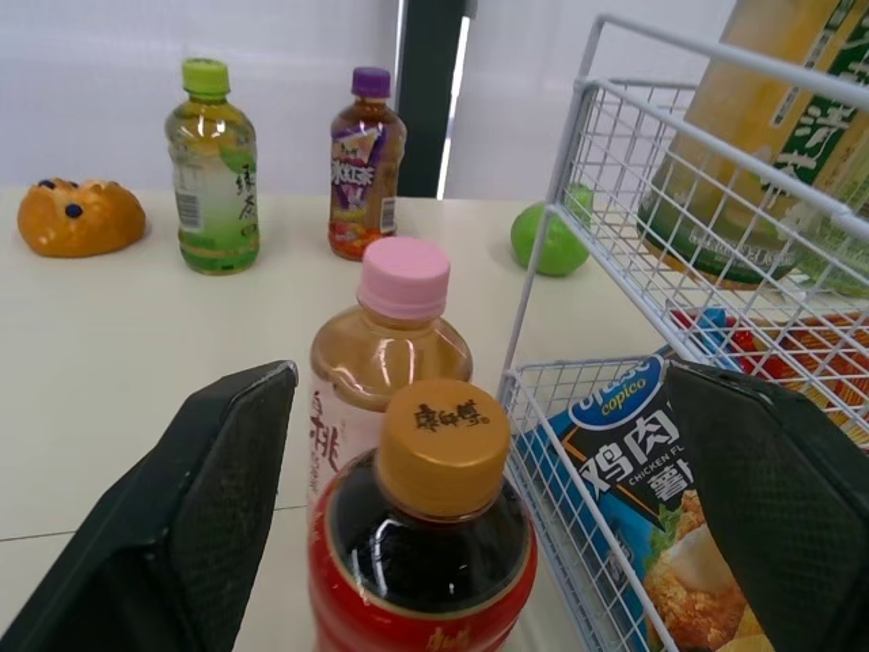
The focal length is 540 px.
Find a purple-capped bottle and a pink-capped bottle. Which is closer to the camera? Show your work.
Purple-capped bottle: at (364, 163), depth ~ 43.4 cm
Pink-capped bottle: at (395, 347), depth ~ 18.2 cm
Compare the depths: 18.2 < 43.4
Answer: pink-capped bottle
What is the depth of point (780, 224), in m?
0.168
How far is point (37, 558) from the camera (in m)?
0.232
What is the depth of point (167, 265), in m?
0.440
